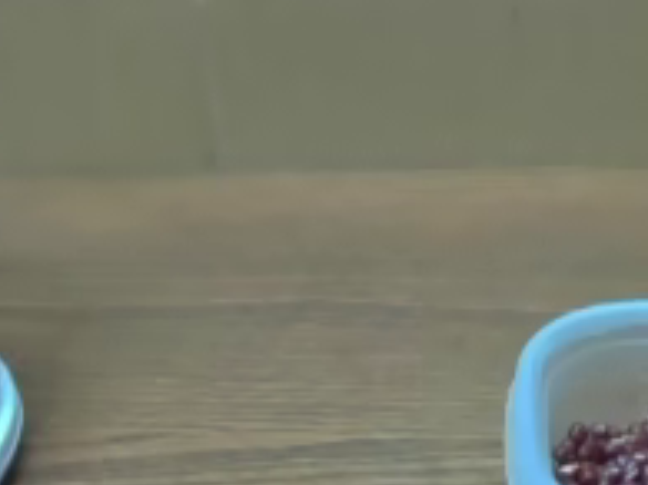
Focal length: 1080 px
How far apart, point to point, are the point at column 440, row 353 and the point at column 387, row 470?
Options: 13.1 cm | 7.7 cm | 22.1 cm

7.7 cm

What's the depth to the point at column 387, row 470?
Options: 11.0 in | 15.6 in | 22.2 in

15.6 in

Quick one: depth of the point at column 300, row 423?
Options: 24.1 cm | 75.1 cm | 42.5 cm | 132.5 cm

42.5 cm

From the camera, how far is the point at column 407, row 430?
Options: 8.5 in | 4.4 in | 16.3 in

16.3 in

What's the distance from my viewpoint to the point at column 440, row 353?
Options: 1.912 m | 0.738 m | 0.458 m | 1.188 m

0.458 m

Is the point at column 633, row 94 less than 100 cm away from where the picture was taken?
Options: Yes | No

Yes

